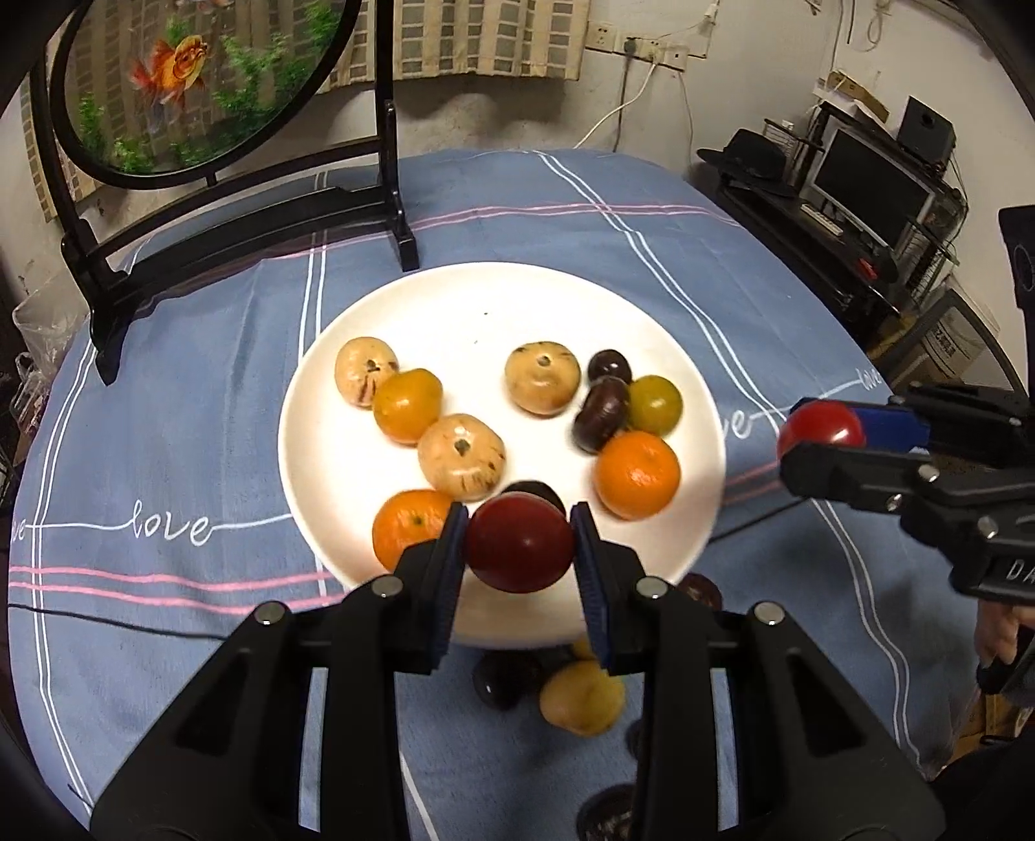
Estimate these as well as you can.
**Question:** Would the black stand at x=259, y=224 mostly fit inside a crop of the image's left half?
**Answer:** Yes.

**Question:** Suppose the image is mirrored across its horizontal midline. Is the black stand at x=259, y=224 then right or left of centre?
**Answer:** Left.

